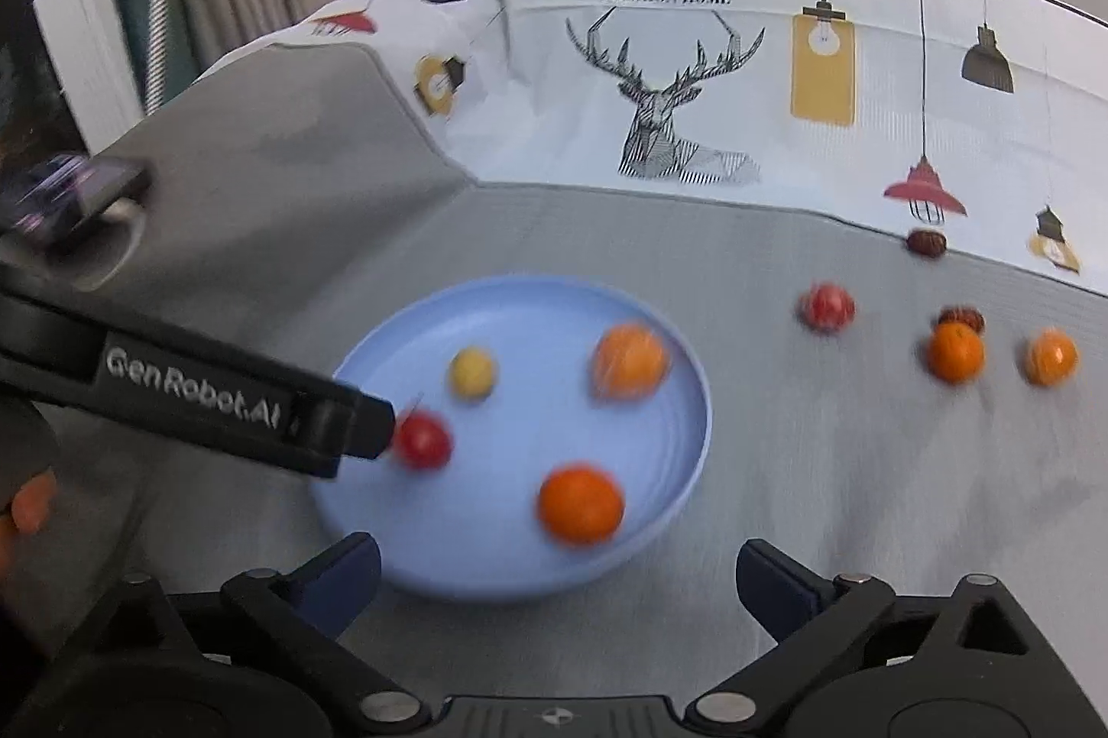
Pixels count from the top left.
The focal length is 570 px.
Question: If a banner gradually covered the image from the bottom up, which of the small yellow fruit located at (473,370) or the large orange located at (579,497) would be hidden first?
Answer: the large orange

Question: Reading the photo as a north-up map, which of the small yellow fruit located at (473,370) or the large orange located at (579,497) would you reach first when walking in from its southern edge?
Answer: the large orange

